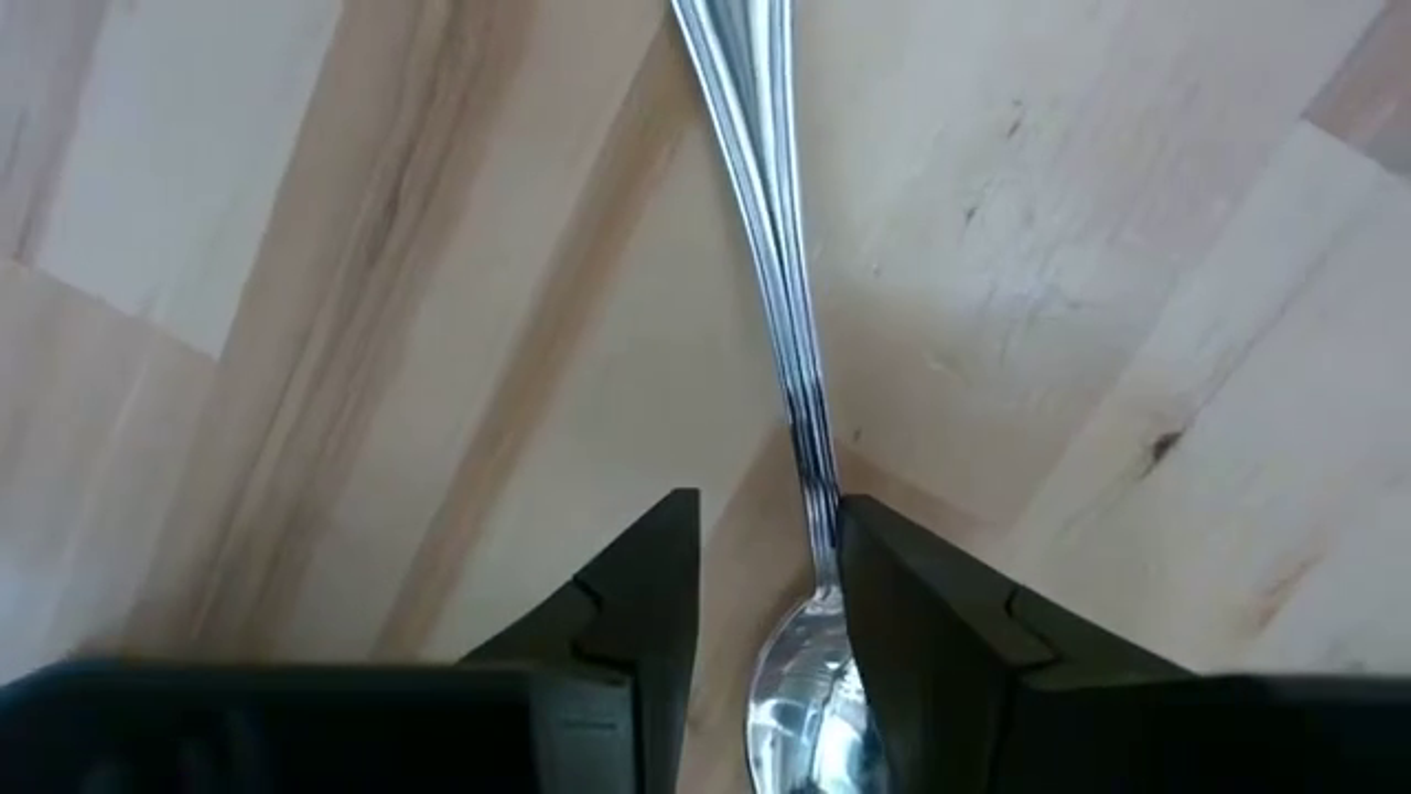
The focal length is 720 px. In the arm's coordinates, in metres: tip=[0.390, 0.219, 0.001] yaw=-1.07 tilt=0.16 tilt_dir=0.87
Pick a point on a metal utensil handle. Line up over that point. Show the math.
Metal utensil handle: pixel (717, 43)
Where the gripper would land: (771, 497)
Offset right in the picture ≈ -0.009 m
Offset up in the picture ≈ 0.069 m
Picture right, in the arm's axes = (cos(yaw), sin(yaw)) = (cos(-1.07), sin(-1.07)) = (0.480, -0.877)
Picture up, in the arm's axes = (-sin(yaw), cos(yaw)) = (0.877, 0.480)
Move = offset right × picture right + offset up × picture up = -0.009 × (0.480, -0.877) + 0.069 × (0.877, 0.480) = (0.056, 0.041) m
Goal = tip + move = (0.390, 0.219) + (0.056, 0.041) = (0.446, 0.260) m
Length of the move = √(0.056² + 0.041²) = 0.069 m
Lined up before moving (within 0.02 m)? 0.069 ≥ 0.02, so no
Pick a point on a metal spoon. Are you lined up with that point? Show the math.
Metal spoon: pixel (810, 735)
Where the gripper would land: (771, 497)
Offset right in the picture ≈ 0.007 m
Offset up in the picture ≈ -0.043 m
Picture right, in the arm's axes = (cos(yaw), sin(yaw)) = (cos(-1.07), sin(-1.07)) = (0.480, -0.877)
Picture up, in the arm's axes = (-sin(yaw), cos(yaw)) = (0.877, 0.480)
Move = offset right × picture right + offset up × picture up = 0.007 × (0.480, -0.877) + (-0.043) × (0.877, 0.480) = (-0.034, -0.027) m
Goal = tip + move = (0.390, 0.219) + (-0.034, -0.027) = (0.356, 0.192) m
Length of the move = √((-0.034)² + (-0.027)²) = 0.043 m
Lined up (within 0.02 m)? 0.043 ≥ 0.02, so no
